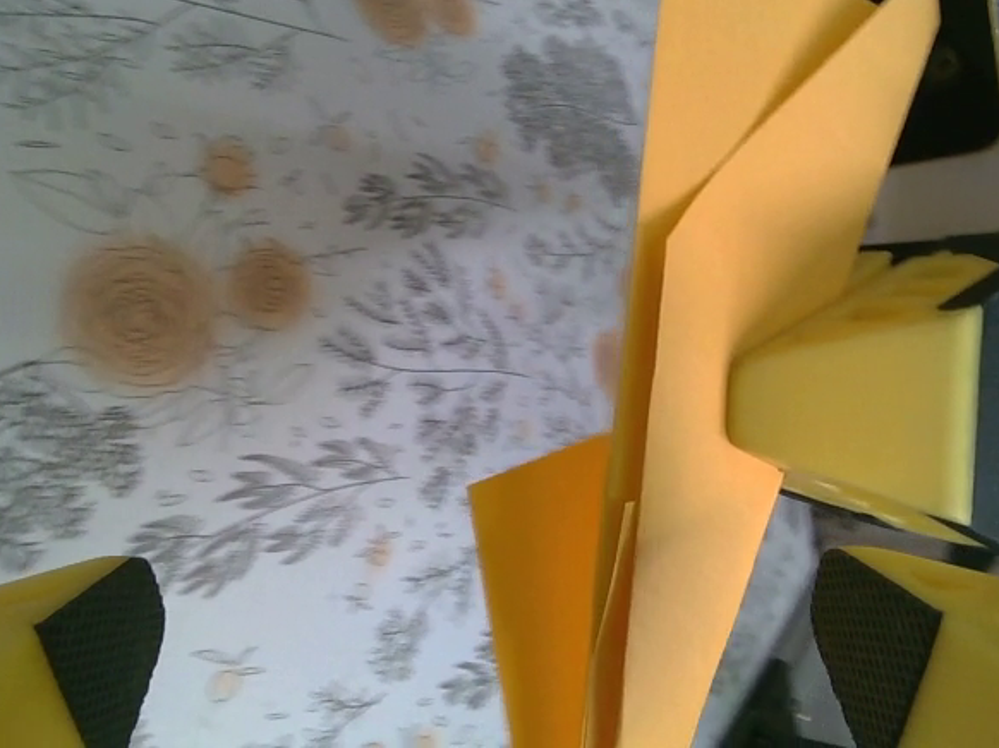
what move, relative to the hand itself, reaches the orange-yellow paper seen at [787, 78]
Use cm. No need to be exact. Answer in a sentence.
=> The orange-yellow paper seen at [787, 78] is 5 centimetres to the right, 6 centimetres up and 5 centimetres forward.
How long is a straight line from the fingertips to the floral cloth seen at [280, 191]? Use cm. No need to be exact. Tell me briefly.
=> approx 16 centimetres
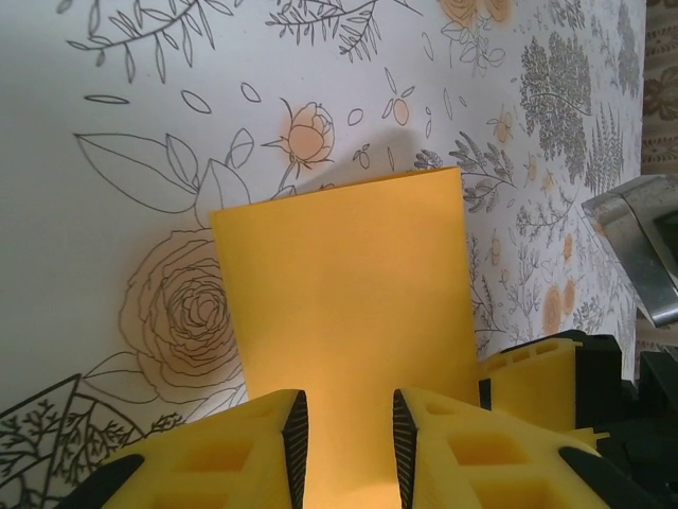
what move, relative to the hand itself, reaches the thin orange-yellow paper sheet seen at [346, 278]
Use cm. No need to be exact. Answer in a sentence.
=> The thin orange-yellow paper sheet is 0 centimetres to the left, 1 centimetre up and 4 centimetres forward.
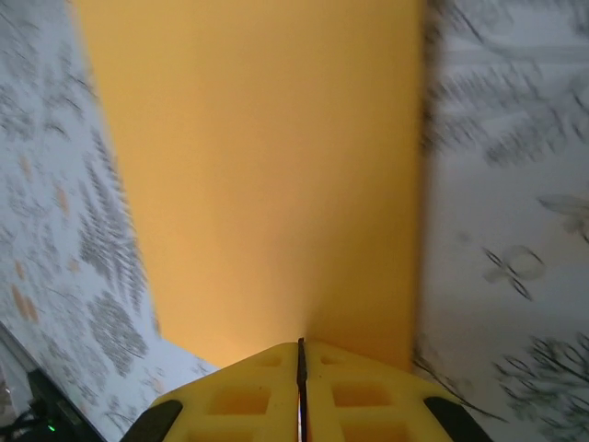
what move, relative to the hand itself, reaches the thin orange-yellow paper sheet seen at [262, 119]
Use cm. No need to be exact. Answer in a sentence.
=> The thin orange-yellow paper sheet is 1 centimetre to the left, 6 centimetres up and 3 centimetres forward.
